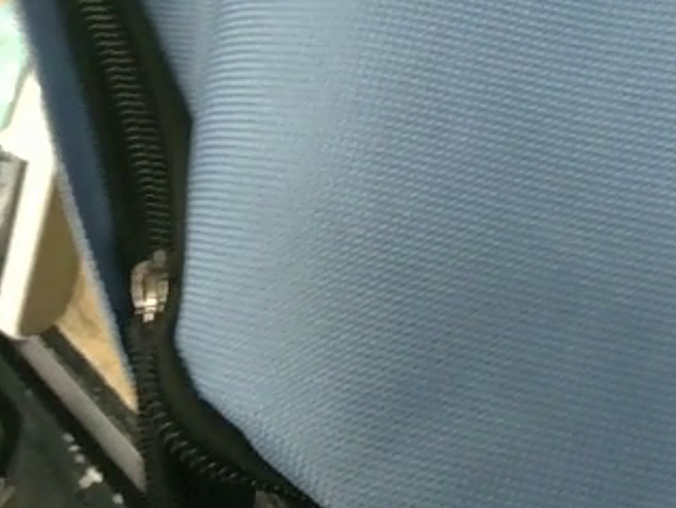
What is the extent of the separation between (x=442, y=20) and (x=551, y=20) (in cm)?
1.5

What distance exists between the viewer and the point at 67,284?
0.297m

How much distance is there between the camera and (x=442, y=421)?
0.473 feet

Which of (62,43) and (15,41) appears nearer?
(62,43)

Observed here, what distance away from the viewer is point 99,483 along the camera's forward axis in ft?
0.990

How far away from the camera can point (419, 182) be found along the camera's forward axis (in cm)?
14.1

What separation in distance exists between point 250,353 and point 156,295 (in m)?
0.020

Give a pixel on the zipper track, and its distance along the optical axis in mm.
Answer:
(97,20), 153 mm

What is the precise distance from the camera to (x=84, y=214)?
0.514ft

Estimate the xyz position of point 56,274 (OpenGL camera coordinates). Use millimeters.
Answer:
(-90, -6, -288)

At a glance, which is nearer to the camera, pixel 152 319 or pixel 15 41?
pixel 152 319

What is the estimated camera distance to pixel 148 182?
0.511 feet

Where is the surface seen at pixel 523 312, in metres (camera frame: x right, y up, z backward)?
(0.026, -0.009, -0.141)

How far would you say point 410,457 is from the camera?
146 millimetres

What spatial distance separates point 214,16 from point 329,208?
39 mm

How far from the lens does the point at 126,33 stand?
0.506ft

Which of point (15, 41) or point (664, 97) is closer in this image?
point (664, 97)

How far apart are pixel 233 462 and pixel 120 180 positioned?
51mm
